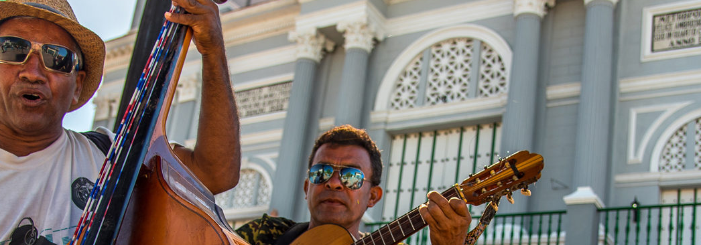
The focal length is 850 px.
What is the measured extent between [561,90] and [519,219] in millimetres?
2589

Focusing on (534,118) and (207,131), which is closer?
(207,131)

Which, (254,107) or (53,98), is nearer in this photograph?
(53,98)

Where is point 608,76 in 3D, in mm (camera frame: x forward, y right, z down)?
(13319, 4101, -730)

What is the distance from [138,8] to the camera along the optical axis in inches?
899

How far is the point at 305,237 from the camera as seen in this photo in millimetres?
2967

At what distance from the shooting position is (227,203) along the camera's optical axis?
17.8m

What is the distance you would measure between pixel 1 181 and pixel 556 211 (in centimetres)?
1093

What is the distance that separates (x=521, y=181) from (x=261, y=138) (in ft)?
50.8

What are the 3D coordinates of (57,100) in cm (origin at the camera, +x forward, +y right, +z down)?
(203, -69, -5)

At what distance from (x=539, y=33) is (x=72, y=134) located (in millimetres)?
12970

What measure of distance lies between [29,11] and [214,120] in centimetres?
50

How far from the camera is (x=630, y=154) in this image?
13.1m

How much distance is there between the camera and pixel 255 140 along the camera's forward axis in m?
17.9

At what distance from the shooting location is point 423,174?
604 inches

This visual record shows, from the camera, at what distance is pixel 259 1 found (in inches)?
855

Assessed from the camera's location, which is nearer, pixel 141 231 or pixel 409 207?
pixel 141 231

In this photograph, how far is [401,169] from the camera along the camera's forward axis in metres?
15.7

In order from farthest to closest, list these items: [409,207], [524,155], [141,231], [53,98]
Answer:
[409,207], [524,155], [53,98], [141,231]

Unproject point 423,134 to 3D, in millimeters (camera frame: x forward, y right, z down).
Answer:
(15727, 1367, 218)

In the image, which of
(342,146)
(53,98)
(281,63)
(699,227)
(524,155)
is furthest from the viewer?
(281,63)

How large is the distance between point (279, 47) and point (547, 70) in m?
6.28

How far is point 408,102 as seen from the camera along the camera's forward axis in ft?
52.3
